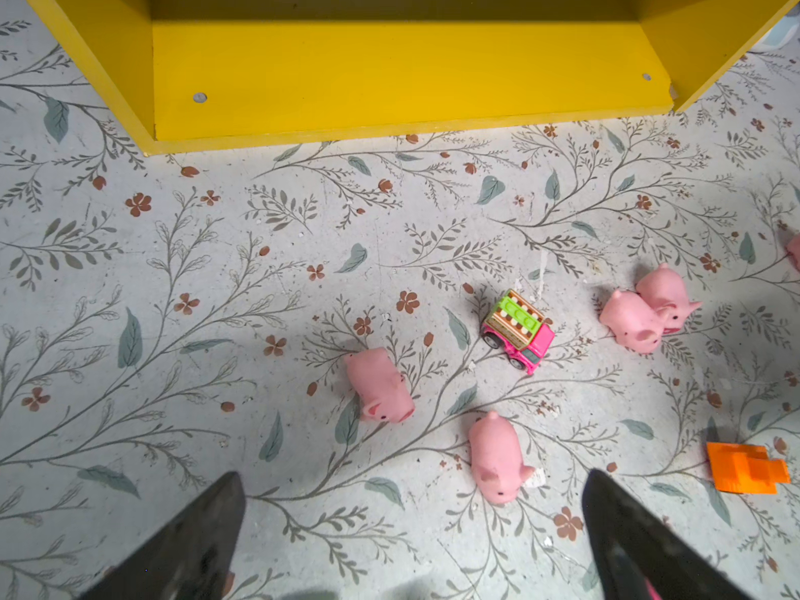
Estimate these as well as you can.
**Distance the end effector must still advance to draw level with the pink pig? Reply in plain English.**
About 7.6 centimeters along the axis.

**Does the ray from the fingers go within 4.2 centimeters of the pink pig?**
no

